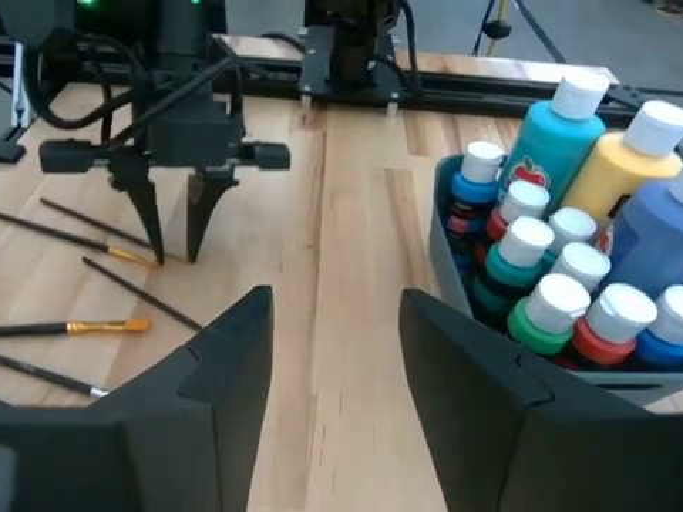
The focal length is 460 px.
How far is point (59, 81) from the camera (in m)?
0.577
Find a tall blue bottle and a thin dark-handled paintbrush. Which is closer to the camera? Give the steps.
Tall blue bottle: at (562, 128), depth ~ 29.9 cm
Thin dark-handled paintbrush: at (40, 228), depth ~ 40.2 cm
Comparison: 29.9 < 40.2
Closer: tall blue bottle
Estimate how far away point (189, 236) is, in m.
0.379
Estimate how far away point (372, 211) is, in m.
0.445
